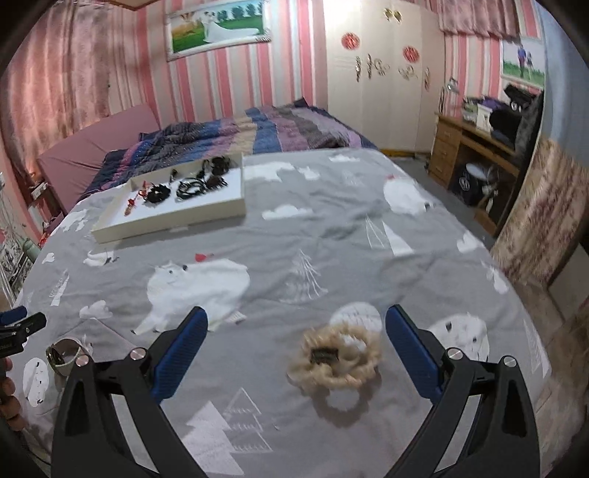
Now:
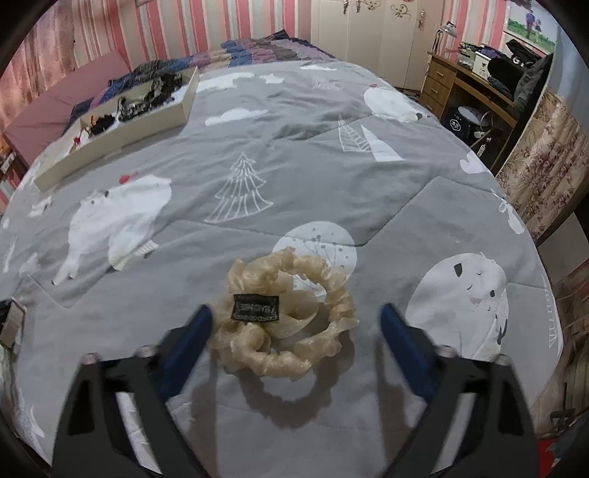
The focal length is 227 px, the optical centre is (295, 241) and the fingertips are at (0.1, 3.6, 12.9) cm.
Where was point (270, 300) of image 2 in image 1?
[333, 351]
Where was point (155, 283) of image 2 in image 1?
[248, 342]
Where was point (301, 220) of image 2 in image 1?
[346, 301]
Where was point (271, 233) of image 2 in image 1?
[327, 310]
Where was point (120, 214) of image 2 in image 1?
[204, 287]
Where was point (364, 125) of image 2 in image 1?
[384, 222]
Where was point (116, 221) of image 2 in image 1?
[203, 293]
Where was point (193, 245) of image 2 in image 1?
[275, 318]
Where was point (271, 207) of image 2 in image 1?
[327, 294]
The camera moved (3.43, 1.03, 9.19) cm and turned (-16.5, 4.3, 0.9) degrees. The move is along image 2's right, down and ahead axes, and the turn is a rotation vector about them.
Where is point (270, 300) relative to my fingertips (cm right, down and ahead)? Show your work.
Match in image 1: (333, 351)
Lens distortion: too large to triangulate
Depth by eye ≈ 11.8 cm
Right of the camera = (x - centre x) × depth / focal length = (270 - 295) × 11.8 / 227 = -1.3 cm
Down from the camera = (y - centre y) × depth / focal length = (300 - 241) × 11.8 / 227 = 3.1 cm
From the fingertips = (right, down, depth) - fingertips = (-1.3, 3.1, 11.8) - (0.1, 3.6, 12.9) = (-1.4, -0.5, -1.1) cm
Between the fingers? yes
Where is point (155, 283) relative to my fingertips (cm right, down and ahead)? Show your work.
Match in image 1: (248, 342)
Lens distortion: too large to triangulate
Depth by eye ≈ 13.5 cm
Right of the camera ≈ -9.8 cm
Down from the camera ≈ 3.0 cm
From the fingertips = (right, down, depth) - fingertips = (-9.8, 3.0, 13.5) - (0.1, 3.6, 12.9) = (-9.9, -0.6, 0.6) cm
Between the fingers? no
